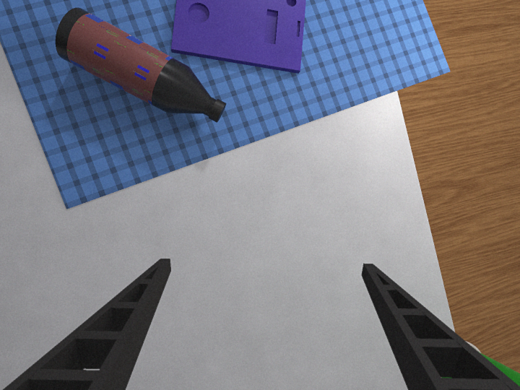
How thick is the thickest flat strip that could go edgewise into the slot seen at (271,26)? 1.8 centimetres
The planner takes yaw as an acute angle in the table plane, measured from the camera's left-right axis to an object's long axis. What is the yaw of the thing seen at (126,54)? 26°
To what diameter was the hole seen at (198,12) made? 3.1 centimetres
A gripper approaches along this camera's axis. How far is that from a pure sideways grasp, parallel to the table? 80°
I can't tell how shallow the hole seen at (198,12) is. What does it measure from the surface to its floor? 0.5 centimetres
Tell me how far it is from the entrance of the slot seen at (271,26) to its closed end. 0.5 centimetres
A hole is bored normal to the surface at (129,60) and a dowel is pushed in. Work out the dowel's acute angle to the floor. 80°
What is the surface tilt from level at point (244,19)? 0°
